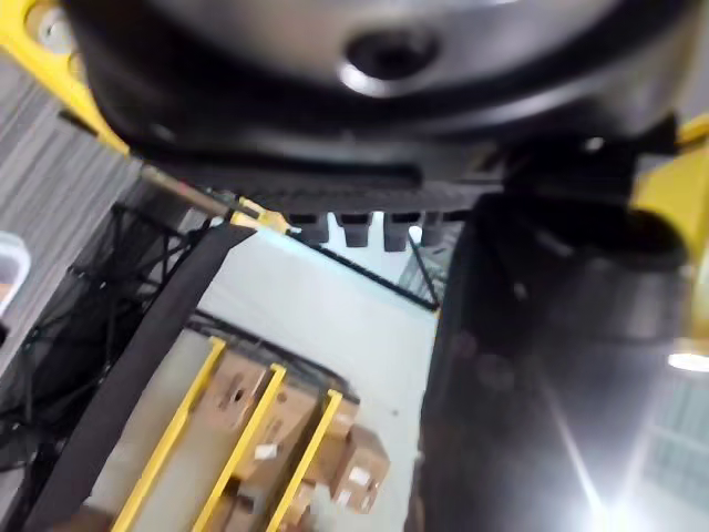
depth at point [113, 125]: 48 mm
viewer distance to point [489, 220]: 51 mm
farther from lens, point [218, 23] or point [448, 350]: Point [448, 350]
